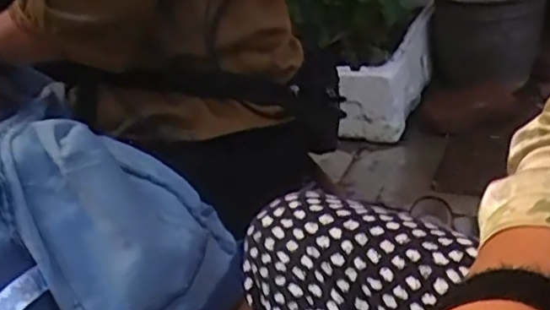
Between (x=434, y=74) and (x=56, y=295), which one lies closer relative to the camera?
(x=56, y=295)

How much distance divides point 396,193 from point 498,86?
1.535 ft

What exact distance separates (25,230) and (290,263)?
0.29 m

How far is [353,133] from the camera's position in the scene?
1.52 meters

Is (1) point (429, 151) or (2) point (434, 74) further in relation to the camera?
(2) point (434, 74)

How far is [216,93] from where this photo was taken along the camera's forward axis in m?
0.76

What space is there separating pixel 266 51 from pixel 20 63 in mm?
303

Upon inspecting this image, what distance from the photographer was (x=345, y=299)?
48.7cm

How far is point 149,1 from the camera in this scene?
737 mm

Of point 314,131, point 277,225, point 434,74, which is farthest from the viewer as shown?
point 434,74

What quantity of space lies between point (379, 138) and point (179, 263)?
948mm

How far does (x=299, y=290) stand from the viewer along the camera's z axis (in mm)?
508

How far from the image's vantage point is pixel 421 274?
18.56 inches

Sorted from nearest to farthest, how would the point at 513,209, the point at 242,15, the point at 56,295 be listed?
1. the point at 513,209
2. the point at 56,295
3. the point at 242,15

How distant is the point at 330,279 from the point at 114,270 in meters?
0.25

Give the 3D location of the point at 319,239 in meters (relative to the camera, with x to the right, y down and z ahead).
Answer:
(0.035, 0.067, 0.515)

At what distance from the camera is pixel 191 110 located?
0.76 metres

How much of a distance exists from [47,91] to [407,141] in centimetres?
87.5

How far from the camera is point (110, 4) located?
2.160ft

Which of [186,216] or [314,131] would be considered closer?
[186,216]

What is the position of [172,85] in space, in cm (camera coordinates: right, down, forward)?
(-11.8, -7.9, 75.4)

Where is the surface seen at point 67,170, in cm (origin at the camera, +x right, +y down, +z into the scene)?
(-20.7, 1.5, 65.3)

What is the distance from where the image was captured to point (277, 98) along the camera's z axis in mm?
793
